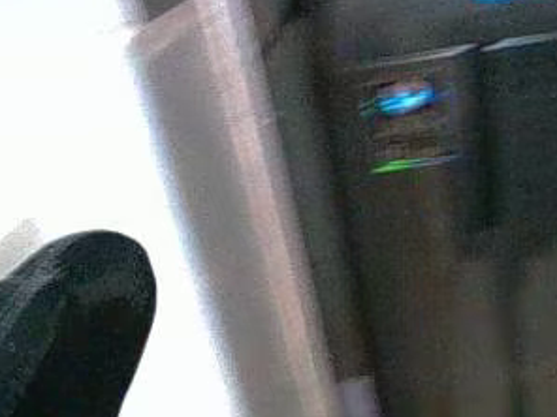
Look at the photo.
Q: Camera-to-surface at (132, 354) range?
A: about 9.8 cm
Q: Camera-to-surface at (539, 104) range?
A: about 44.4 cm
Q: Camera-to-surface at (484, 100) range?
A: about 44.8 cm
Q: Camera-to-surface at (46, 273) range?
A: about 8.2 cm
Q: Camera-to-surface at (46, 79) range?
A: about 30.8 cm
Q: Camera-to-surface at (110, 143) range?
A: about 31.4 cm
